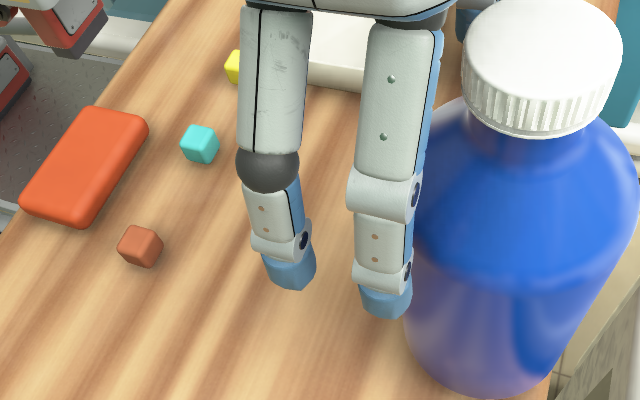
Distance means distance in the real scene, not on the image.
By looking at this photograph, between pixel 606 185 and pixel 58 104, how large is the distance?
1.245 metres

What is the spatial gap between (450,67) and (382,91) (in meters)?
0.329

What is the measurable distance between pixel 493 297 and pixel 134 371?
0.247 metres

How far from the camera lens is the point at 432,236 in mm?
205

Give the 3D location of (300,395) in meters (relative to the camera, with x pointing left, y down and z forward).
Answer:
(0.011, 0.113, 0.339)

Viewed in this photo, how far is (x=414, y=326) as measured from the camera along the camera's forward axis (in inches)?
11.34

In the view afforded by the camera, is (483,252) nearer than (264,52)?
No

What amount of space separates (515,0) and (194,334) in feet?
0.917

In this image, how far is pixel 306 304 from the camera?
1.210 ft

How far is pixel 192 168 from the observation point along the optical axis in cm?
44.2

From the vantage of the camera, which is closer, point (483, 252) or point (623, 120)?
point (483, 252)

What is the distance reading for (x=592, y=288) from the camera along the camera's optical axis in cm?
20.9

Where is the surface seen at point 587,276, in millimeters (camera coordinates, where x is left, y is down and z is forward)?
(-90, 26, 196)

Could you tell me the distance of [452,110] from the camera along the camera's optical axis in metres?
0.214

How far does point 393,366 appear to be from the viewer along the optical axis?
34.0 cm

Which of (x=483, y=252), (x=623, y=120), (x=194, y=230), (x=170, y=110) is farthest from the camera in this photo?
(x=623, y=120)

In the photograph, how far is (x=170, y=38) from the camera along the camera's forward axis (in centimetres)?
52.7

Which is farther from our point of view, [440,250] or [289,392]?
[289,392]

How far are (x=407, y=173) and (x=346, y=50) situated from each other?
0.345 meters

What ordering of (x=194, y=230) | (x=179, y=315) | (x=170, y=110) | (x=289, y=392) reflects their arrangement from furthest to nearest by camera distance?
1. (x=170, y=110)
2. (x=194, y=230)
3. (x=179, y=315)
4. (x=289, y=392)

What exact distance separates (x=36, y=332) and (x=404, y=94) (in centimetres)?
33.8

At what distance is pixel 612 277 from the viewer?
3.758ft

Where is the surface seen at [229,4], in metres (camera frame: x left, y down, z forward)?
(0.083, -0.180, 0.540)
